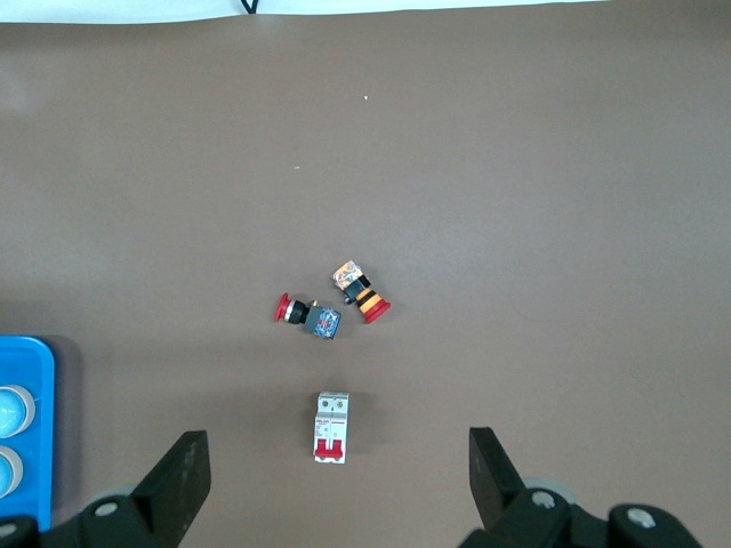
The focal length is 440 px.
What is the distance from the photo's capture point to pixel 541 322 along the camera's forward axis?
1.865 feet

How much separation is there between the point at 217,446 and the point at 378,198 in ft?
1.25

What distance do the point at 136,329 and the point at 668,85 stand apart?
76.6 cm

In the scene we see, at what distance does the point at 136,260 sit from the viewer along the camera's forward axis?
569 millimetres

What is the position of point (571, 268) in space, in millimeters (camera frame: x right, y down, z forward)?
(264, -9, 570)

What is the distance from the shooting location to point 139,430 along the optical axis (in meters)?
0.56

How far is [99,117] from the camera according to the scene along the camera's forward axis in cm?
57.4

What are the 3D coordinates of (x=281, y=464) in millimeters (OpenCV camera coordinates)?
(-111, 241, 563)

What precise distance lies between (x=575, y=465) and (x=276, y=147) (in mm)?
562

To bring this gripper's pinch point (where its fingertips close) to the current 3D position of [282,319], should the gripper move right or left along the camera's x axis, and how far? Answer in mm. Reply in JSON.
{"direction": "left", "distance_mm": 99}

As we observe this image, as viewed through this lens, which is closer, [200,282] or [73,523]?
[73,523]

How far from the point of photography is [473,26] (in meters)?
0.58

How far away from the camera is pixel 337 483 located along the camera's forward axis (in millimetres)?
563

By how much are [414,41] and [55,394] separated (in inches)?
25.32

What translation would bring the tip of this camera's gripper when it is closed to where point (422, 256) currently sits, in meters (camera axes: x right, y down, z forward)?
(0.080, -0.085, 0.407)

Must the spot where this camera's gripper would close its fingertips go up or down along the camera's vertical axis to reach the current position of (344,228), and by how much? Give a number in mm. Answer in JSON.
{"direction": "up", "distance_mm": 120}

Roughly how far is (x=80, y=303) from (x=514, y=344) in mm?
563

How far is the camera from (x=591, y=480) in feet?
1.85

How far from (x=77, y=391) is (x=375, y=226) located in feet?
1.44

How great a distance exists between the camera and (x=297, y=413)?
22.22 inches

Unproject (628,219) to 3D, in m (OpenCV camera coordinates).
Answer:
(0.340, -0.073, 0.572)

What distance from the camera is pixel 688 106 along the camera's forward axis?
22.68 inches

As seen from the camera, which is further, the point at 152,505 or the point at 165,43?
the point at 165,43

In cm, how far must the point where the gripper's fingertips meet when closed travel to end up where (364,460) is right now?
43.7

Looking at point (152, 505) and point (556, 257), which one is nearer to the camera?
point (152, 505)
